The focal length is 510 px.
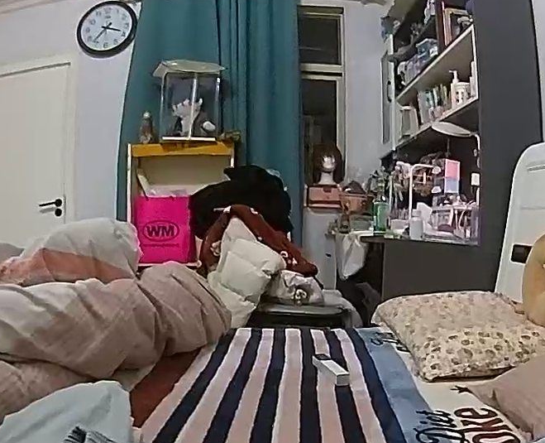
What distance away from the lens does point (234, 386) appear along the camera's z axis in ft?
3.145

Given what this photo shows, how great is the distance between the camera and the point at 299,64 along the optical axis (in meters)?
3.325

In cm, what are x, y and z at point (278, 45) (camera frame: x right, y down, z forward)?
(4.6, -119.3, 328.1)

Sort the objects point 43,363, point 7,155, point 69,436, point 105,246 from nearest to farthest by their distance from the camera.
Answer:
point 69,436 < point 43,363 < point 105,246 < point 7,155

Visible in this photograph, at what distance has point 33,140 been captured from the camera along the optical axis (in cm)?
338.9

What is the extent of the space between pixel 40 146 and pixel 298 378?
305.7 centimetres

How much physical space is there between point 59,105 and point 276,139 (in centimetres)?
157.1

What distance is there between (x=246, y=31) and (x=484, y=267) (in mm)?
2336

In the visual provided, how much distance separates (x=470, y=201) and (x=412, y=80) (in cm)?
85.2

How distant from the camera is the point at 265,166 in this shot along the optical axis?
10.662 feet

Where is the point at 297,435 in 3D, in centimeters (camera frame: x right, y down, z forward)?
(3.9, 32.1, 71.8)

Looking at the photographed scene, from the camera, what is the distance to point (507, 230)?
1.632 m

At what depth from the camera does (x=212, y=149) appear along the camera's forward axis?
3096 millimetres

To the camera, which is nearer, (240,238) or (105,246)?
(105,246)

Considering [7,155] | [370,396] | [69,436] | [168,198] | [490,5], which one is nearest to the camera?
[69,436]

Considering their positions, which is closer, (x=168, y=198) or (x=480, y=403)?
(x=480, y=403)

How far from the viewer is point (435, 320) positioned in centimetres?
127.2

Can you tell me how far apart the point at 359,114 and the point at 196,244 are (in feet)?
4.911

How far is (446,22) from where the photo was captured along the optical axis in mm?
2087

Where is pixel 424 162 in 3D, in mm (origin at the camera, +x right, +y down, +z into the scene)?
(840, -358, 2761)

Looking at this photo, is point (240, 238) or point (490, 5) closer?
point (490, 5)

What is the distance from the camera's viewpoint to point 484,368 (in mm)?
981

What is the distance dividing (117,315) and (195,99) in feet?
7.910
